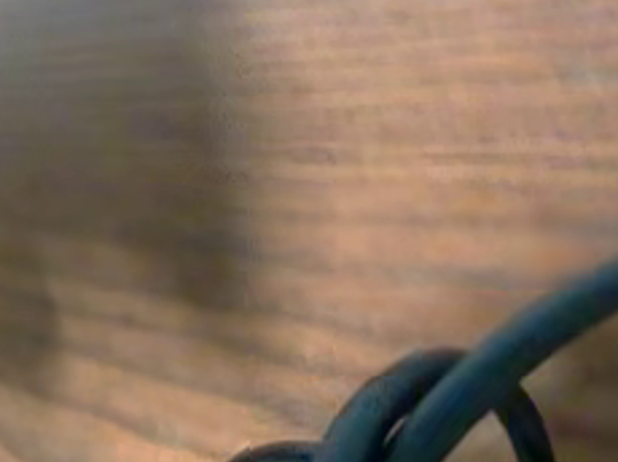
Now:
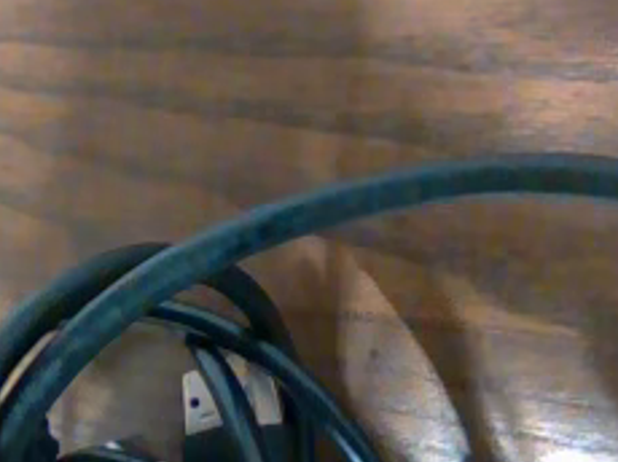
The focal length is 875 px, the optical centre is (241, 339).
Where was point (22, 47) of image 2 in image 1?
[286, 326]
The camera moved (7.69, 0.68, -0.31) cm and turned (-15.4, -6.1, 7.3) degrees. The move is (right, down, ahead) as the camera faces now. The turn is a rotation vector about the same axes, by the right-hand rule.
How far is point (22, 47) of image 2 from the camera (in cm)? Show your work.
Same point in image 1: (286, 326)
Lens distortion: small
Corrected for the turn = (286, 326) rotated by (15.4, 6.1, -7.3) degrees = (367, 71)
Parallax in x = 367 − 22 = 345 px
Pixels from centre = 367 − 241 = 126 px
Depth = (focal length × move right − pixels from centre × move ahead) ÷ parallax = (875 × 7.69 − 126 × (-0.31)) ÷ 345 = (6728.75 − (-39.06)) ÷ 345 = 6767.81 ÷ 345 = 19.6 cm
